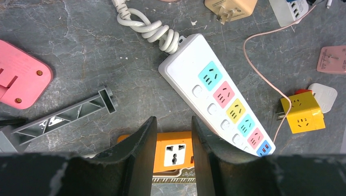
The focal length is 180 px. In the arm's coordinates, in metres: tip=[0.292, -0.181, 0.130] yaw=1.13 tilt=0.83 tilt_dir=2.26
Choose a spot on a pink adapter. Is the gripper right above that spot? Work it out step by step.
Pink adapter: at (22, 79)
Spot straight below the gripper: (138, 100)
Error right in the image ≈ -0.126 m
Error up in the image ≈ 0.033 m
Image right, in the arm's axes = (cos(yaw), sin(yaw)) = (cos(1.13), sin(1.13)) = (0.427, 0.904)
Image up, in the arm's axes = (-sin(yaw), cos(yaw)) = (-0.904, 0.427)
Move = error right × image right + error up × image up = -0.126 × (0.427, 0.904) + 0.033 × (-0.904, 0.427) = (-0.084, -0.100) m
New position = tip + move = (0.292, -0.181) + (-0.084, -0.100) = (0.208, -0.281) m
Distance to move = √((-0.084)² + (-0.100)²) = 0.131 m
Lined up (within 0.02 m)? 0.131 ≥ 0.02, so no
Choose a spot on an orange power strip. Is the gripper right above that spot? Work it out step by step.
Orange power strip: at (175, 151)
Spot straight below the gripper: (138, 100)
Error right in the image ≈ 0.045 m
Error up in the image ≈ -0.077 m
Image right, in the arm's axes = (cos(yaw), sin(yaw)) = (cos(1.13), sin(1.13)) = (0.427, 0.904)
Image up, in the arm's axes = (-sin(yaw), cos(yaw)) = (-0.904, 0.427)
Move = error right × image right + error up × image up = 0.045 × (0.427, 0.904) + (-0.077) × (-0.904, 0.427) = (0.089, 0.008) m
New position = tip + move = (0.292, -0.181) + (0.089, 0.008) = (0.381, -0.173) m
Distance to move = √(0.089² + 0.008²) = 0.089 m
Lined up (within 0.02 m)? 0.089 ≥ 0.02, so no
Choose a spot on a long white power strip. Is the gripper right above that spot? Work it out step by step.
Long white power strip: at (216, 92)
Spot straight below the gripper: (138, 100)
Error right in the image ≈ 0.115 m
Error up in the image ≈ 0.009 m
Image right, in the arm's axes = (cos(yaw), sin(yaw)) = (cos(1.13), sin(1.13)) = (0.427, 0.904)
Image up, in the arm's axes = (-sin(yaw), cos(yaw)) = (-0.904, 0.427)
Move = error right × image right + error up × image up = 0.115 × (0.427, 0.904) + 0.009 × (-0.904, 0.427) = (0.041, 0.108) m
New position = tip + move = (0.292, -0.181) + (0.041, 0.108) = (0.333, -0.073) m
Distance to move = √(0.041² + 0.108²) = 0.116 m
Lined up (within 0.02 m)? 0.116 ≥ 0.02, so no
